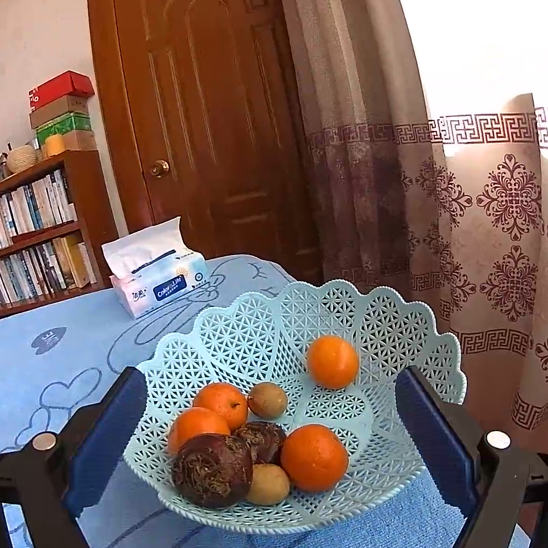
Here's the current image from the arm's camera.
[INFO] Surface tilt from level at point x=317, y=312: 56 deg
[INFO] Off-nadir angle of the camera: 68 deg
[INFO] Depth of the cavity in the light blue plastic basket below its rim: 5.2 cm
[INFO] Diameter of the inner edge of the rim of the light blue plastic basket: 20.6 cm
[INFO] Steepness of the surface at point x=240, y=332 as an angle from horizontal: 54 deg
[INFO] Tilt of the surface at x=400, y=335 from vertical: 35 deg
